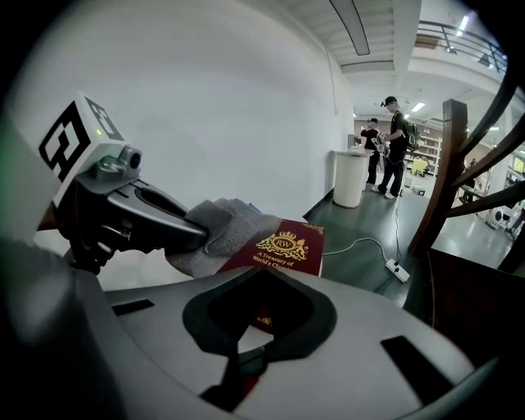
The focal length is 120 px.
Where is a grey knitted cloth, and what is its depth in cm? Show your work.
Location: (232, 223)
Edges: (199, 204), (234, 254)
Span in pixels = sqrt((234 - 199)^2 + (254 - 204)^2) = 61 px
Actual span ≈ 7.2 cm
Distance from the camera = focal length * actual span / span in pixels = 120 * 7.2 / 61 = 14.2 cm
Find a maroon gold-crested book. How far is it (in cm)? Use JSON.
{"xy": [296, 245], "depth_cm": 22.6}
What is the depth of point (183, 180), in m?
0.47
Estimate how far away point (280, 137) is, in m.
0.82
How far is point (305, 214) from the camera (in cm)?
139.5
